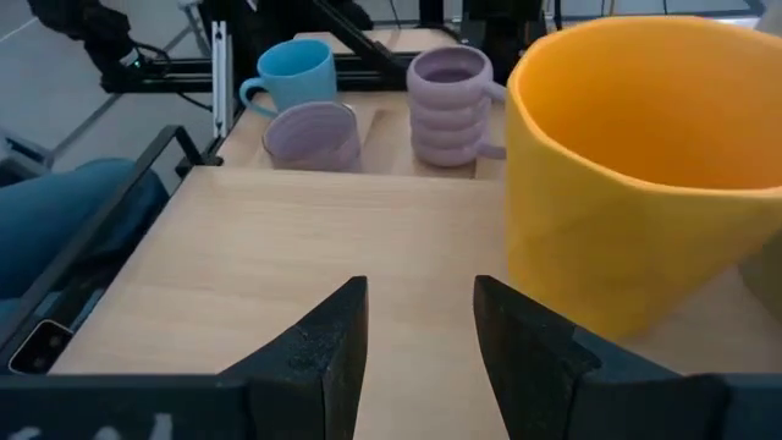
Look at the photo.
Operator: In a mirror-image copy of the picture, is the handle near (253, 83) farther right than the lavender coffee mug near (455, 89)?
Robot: yes
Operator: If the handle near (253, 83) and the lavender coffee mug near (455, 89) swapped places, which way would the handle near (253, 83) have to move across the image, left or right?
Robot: right
